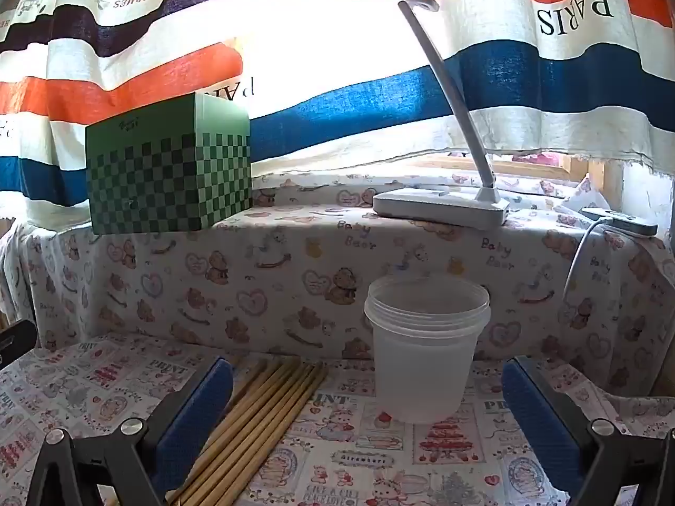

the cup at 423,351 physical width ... 7.7 centimetres
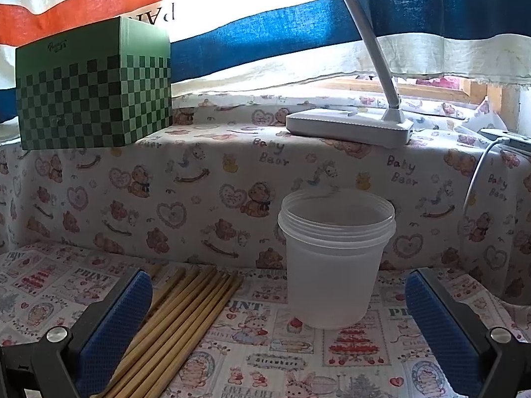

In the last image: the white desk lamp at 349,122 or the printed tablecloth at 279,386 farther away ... the white desk lamp
